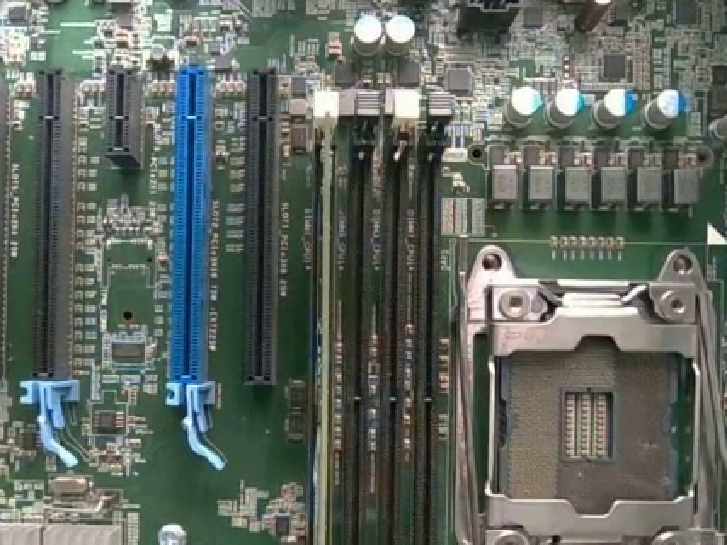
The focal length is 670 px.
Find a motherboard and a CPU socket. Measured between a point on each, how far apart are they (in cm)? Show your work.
Motherboard: pixel (400, 285), depth ≈ 19.6 cm
CPU socket: pixel (589, 421), depth ≈ 19.4 cm
Difference across the image ≈ 6.8 cm
Depth difference = 19.6 - 19.4 = 0.2 cm
Total distance = √(difference across the image² + depth difference²) = √(6.8² + 0.2²) = 6.8 cm
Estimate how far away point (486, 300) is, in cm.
19.5
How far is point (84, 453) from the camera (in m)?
0.200
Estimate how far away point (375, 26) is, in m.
0.190
